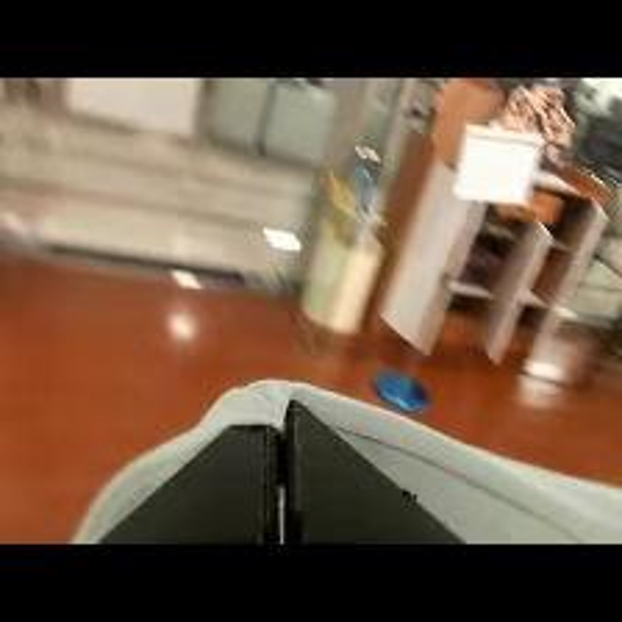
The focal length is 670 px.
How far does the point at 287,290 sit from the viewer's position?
1701mm
